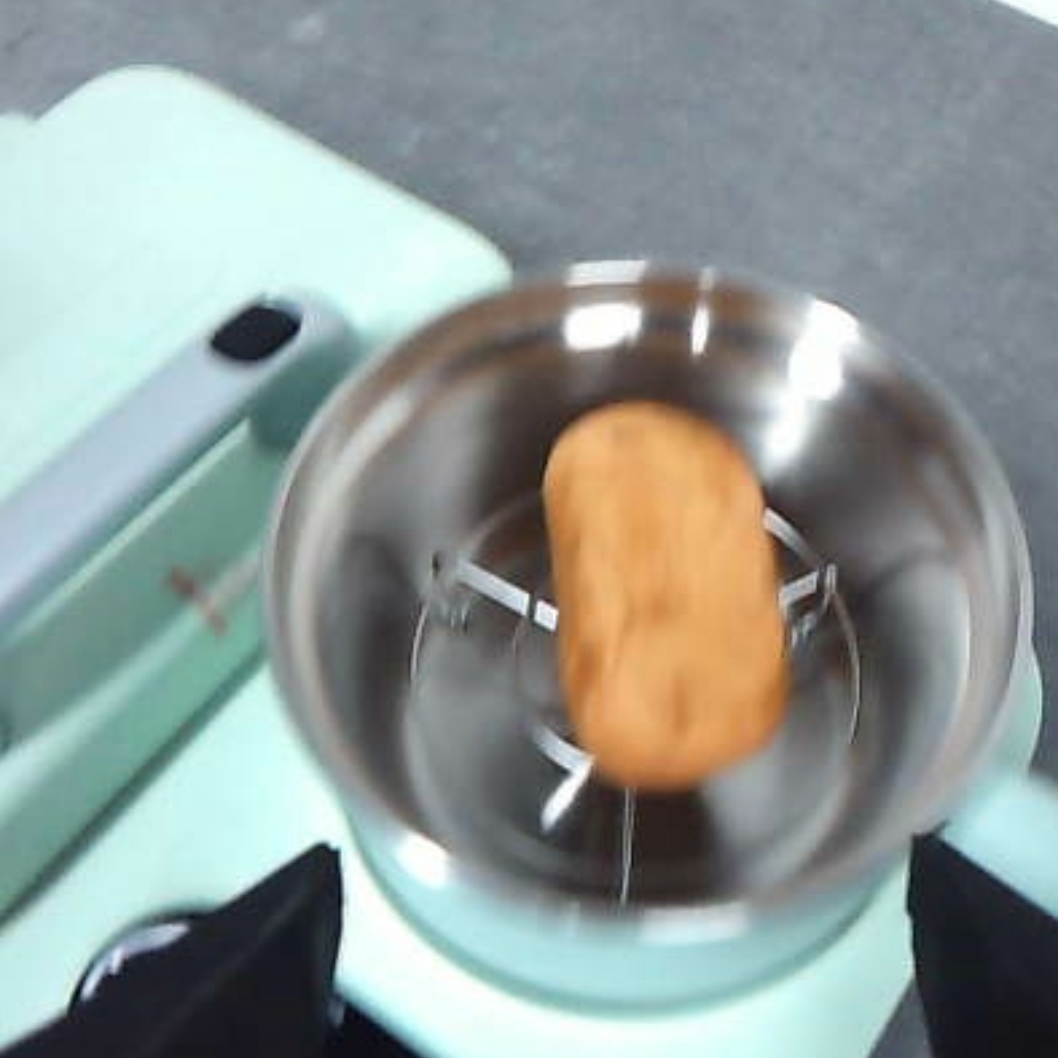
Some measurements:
**Tell me the distance from the viewpoint to the orange-brown potato. (in mm) Roughly is fine. Use a full sentence.**
The distance between the lens and the orange-brown potato is 243 mm.

**Can I get the width of the orange-brown potato (mm)? Roughly is fine. Use a full sentence.**
Width-wise, the orange-brown potato comes in at 47 mm.

